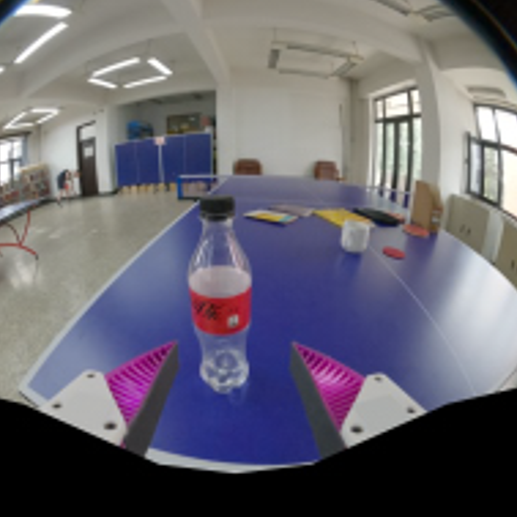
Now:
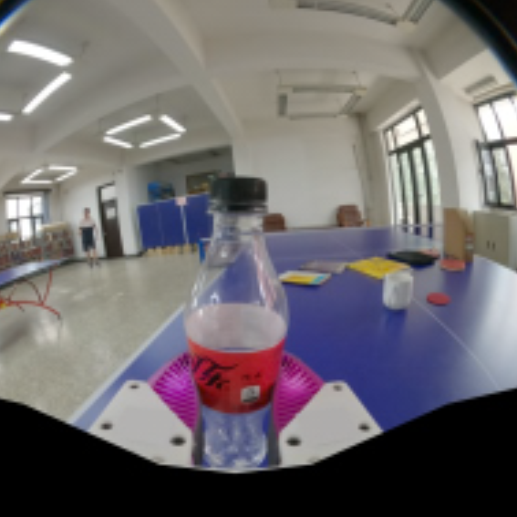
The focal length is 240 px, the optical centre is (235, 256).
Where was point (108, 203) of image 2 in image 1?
[86, 143]
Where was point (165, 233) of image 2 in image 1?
[141, 172]
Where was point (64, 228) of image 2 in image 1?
[41, 169]
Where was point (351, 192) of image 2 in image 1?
[331, 150]
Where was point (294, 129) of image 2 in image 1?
[282, 82]
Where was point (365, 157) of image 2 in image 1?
[350, 119]
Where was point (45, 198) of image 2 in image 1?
[24, 140]
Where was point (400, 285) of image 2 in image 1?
[357, 231]
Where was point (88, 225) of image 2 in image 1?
[66, 165]
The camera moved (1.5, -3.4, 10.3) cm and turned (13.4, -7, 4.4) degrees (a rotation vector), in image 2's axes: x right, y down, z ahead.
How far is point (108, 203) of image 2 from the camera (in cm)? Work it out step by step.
Match in image 1: (86, 143)
Lens distortion: too large to triangulate
Depth by eye ≈ 773.2 cm
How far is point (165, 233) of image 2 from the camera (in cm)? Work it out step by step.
Match in image 1: (141, 172)
Lens distortion: too large to triangulate
Depth by eye ≈ 707.6 cm
